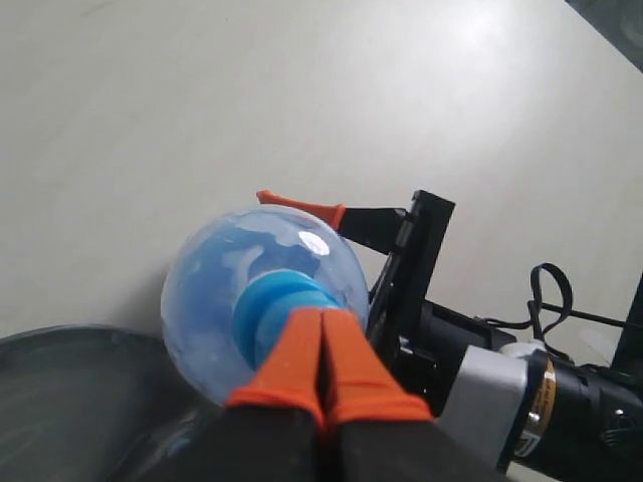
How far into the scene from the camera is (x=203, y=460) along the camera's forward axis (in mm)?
61

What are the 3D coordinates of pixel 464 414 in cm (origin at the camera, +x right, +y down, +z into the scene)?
(5.8, 7.9, 20.0)

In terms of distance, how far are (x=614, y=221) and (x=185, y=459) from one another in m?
0.541

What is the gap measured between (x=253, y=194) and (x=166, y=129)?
0.079 meters

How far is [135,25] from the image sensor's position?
1.247 feet

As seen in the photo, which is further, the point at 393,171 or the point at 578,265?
the point at 578,265

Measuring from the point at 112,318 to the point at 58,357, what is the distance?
0.117 feet

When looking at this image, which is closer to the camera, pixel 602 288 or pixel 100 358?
pixel 100 358

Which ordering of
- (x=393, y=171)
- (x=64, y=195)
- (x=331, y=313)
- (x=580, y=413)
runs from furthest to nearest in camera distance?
1. (x=393, y=171)
2. (x=64, y=195)
3. (x=580, y=413)
4. (x=331, y=313)

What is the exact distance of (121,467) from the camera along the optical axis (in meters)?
0.296

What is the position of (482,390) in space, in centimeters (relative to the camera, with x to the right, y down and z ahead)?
(6.5, 6.8, 19.8)

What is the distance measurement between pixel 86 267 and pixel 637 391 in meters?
0.314

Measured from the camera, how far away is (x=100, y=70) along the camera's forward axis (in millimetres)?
361

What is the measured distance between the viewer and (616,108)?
0.554 m

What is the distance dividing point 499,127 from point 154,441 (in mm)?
399

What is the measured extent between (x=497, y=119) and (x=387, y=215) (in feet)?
1.022

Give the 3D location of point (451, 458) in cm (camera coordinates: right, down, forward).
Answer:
(1.7, 3.1, 6.4)

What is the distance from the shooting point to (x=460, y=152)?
459mm

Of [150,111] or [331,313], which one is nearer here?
[331,313]

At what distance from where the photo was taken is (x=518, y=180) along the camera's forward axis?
47.4 centimetres

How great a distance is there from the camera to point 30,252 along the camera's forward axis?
12.28 inches

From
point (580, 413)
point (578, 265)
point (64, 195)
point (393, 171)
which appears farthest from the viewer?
point (578, 265)

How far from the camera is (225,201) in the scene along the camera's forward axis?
14.37 inches
